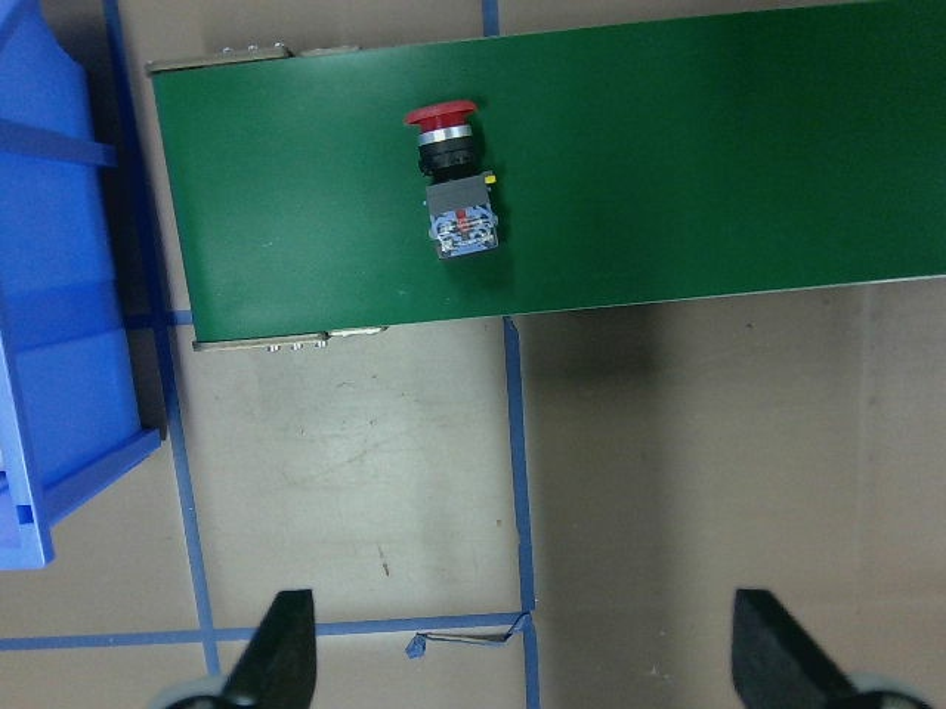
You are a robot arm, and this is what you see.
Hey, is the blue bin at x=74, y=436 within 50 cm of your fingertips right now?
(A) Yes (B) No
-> (A) Yes
